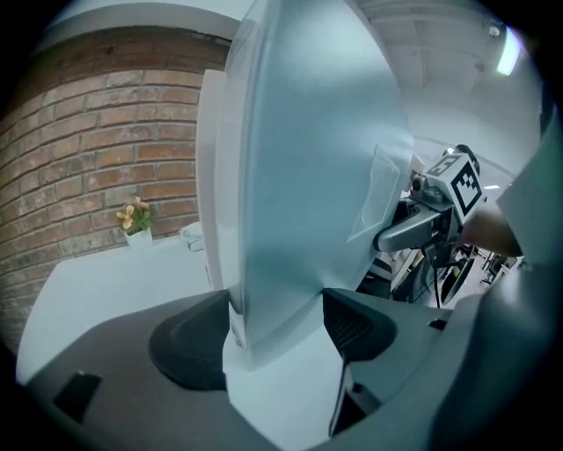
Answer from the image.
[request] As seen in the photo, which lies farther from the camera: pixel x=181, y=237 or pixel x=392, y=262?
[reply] pixel x=392, y=262
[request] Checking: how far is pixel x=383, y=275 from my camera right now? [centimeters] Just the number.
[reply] 54.3
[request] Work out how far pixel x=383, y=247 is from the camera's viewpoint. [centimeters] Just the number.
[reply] 13.1
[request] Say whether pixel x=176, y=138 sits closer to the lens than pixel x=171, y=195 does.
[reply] yes
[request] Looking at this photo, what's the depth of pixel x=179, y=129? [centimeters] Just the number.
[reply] 28.6
